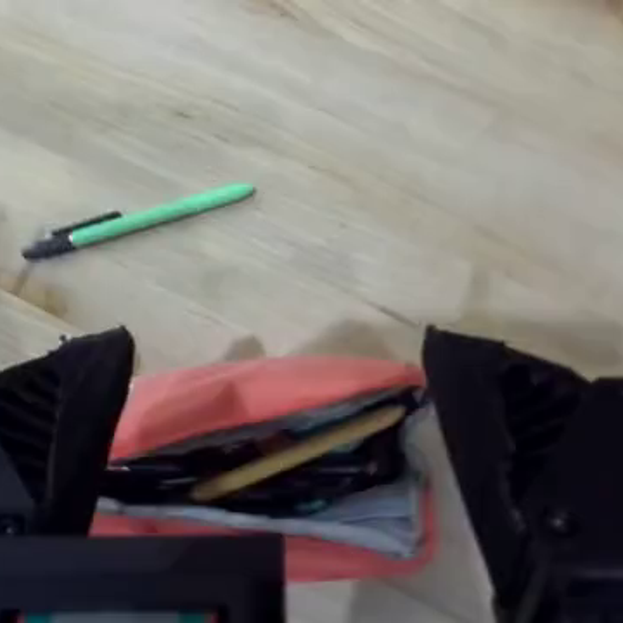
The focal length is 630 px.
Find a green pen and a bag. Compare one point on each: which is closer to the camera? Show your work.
Green pen: pixel (115, 224), depth ≈ 37.9 cm
Bag: pixel (215, 412), depth ≈ 29.3 cm
Compare the depths: 29.3 < 37.9
Answer: bag
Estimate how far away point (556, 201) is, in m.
0.362
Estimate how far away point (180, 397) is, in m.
0.302
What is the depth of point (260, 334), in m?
0.372
